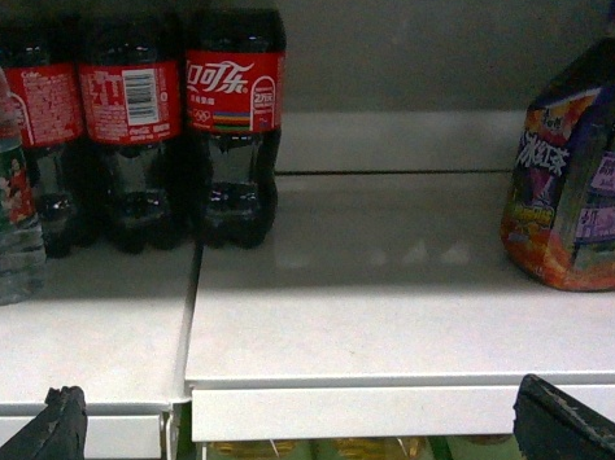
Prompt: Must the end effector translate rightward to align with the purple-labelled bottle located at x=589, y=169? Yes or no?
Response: Yes

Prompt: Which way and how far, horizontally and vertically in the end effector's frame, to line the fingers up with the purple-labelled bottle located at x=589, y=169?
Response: It's 0.217 meters to the right and 0.038 meters down.

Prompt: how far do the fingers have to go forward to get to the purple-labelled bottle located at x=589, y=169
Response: It's 0.267 meters.

